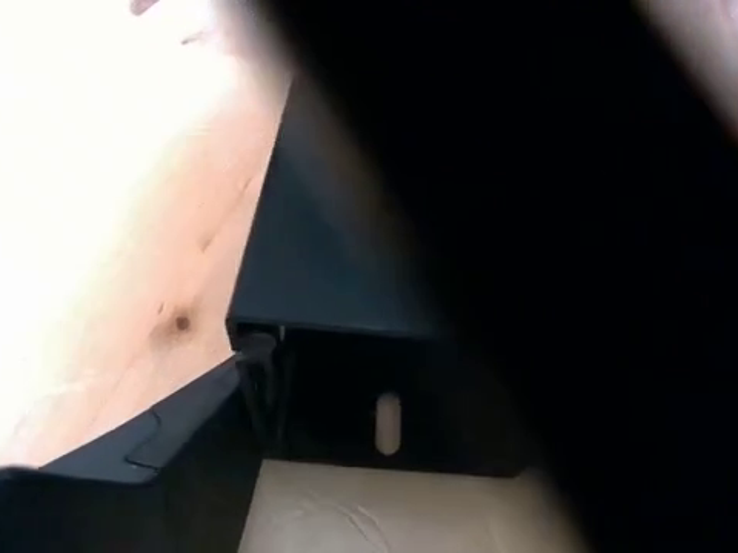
Q1. depth of point (97, 418)
Give it in centimeters.
A1. About 10.5 cm from the camera.

Q2. depth of point (117, 43)
Give it in centimeters.
A2. About 20.4 cm from the camera.

Q3. depth of point (166, 437)
Give it in centimeters.
A3. About 6.3 cm from the camera.

Q4. depth of point (212, 25)
Give it in centimeters.
A4. About 21.7 cm from the camera.

Q5. depth of point (220, 423)
Give it in centimeters.
A5. About 7.1 cm from the camera.

